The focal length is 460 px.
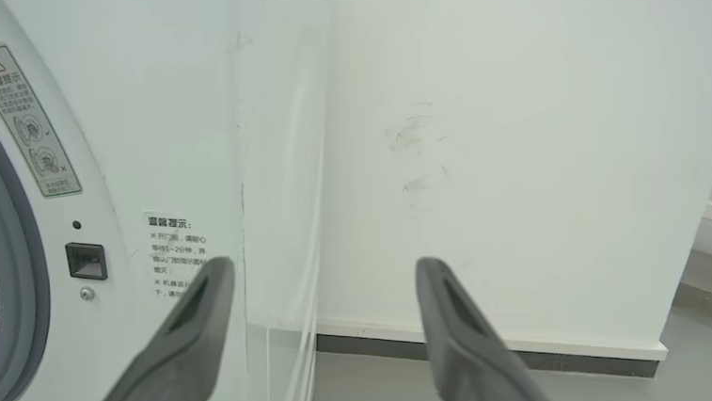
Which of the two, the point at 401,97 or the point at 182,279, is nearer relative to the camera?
the point at 182,279

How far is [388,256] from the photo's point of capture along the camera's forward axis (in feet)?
2.976

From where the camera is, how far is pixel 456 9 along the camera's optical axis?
77.5cm

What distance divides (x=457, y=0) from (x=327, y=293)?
0.571 meters

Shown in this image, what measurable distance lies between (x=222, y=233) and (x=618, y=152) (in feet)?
2.605

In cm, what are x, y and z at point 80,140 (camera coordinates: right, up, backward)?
(-14.6, 3.2, -23.7)

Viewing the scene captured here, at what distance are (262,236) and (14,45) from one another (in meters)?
0.162

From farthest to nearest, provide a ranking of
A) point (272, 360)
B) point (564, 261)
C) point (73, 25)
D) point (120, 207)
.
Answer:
point (564, 261)
point (272, 360)
point (120, 207)
point (73, 25)

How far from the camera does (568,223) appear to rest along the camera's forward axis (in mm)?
869

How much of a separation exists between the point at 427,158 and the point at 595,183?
0.295 m

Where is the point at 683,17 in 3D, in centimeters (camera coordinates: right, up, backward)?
(50.2, 28.0, -76.6)

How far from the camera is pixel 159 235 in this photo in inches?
9.16

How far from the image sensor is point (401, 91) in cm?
81.6

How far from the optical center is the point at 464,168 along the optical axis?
0.850 metres

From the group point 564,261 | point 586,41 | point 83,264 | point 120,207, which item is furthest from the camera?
point 564,261

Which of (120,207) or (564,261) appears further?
(564,261)

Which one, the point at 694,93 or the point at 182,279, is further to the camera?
the point at 694,93

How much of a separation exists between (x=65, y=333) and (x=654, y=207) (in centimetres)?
92.1

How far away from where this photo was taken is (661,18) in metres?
0.767

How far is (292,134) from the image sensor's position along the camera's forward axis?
0.376 meters

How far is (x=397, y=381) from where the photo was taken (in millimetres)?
898

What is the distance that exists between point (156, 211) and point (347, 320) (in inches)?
30.29

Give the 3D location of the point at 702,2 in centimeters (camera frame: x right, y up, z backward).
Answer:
(52.5, 30.0, -75.8)
